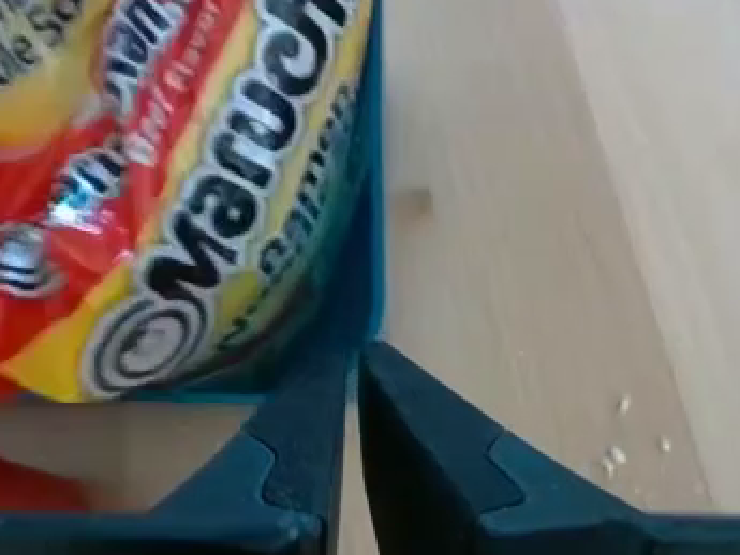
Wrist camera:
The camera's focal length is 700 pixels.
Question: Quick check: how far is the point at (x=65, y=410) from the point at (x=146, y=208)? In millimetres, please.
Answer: about 122 millimetres

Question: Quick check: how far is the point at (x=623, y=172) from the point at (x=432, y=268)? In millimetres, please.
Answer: about 58 millimetres

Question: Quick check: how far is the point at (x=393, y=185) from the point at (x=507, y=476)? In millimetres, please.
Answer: about 145 millimetres

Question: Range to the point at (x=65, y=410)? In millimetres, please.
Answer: about 196 millimetres

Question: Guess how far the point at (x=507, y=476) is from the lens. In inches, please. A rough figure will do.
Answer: about 3 inches

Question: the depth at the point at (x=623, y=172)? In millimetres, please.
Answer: about 197 millimetres

